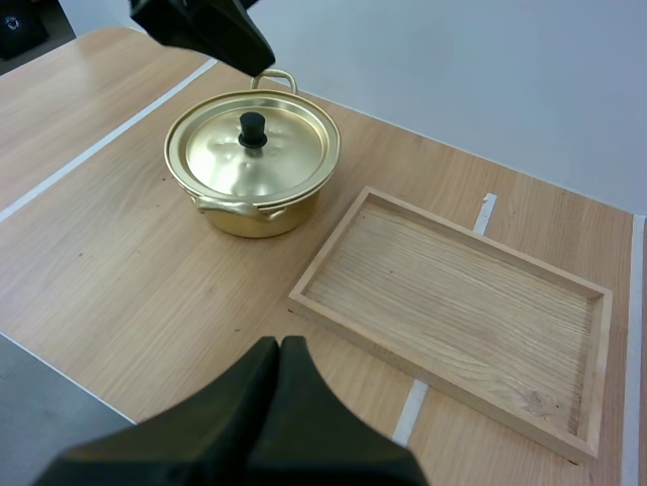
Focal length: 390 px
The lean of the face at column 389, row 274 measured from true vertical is 90 degrees.
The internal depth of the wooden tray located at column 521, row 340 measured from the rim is 0.7 inches.
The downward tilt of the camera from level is 53 degrees.
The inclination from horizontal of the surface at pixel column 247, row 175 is 7 degrees.
